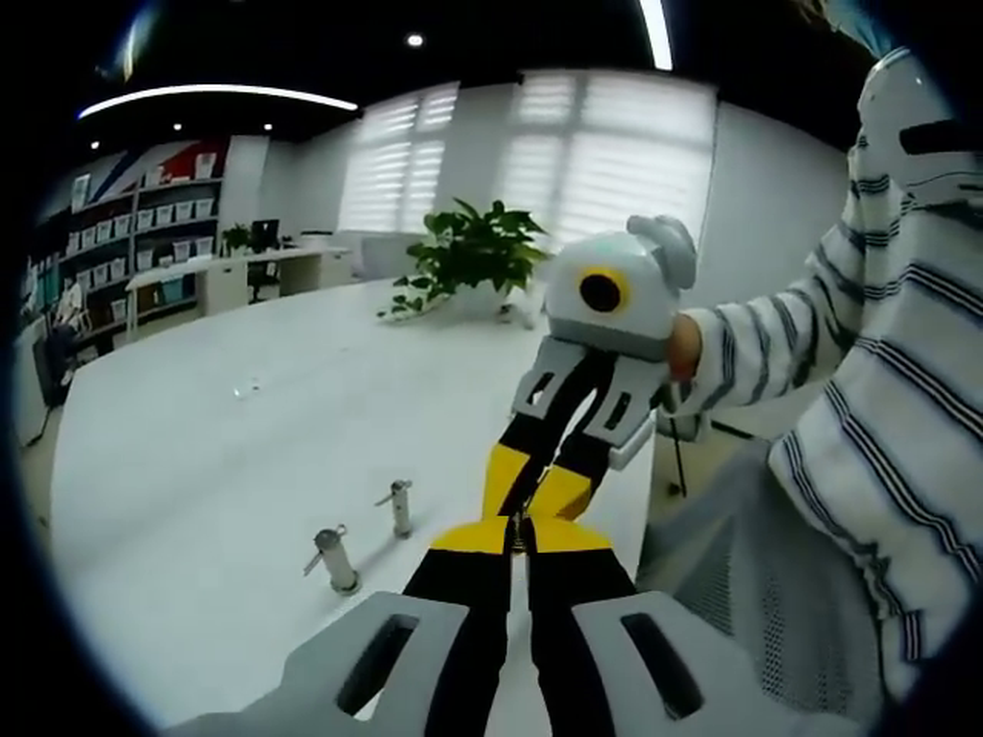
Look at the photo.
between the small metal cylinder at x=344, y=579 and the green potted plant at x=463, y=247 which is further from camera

The green potted plant.

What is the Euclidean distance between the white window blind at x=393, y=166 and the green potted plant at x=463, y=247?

3092 mm.

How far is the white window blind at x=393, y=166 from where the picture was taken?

2899 mm.

